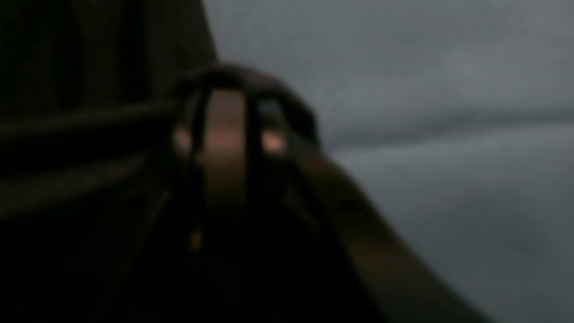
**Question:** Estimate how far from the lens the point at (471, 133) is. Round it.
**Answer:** 20 centimeters

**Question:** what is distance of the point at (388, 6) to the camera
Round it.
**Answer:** 21 centimeters

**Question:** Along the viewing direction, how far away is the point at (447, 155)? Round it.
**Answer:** 20 centimeters

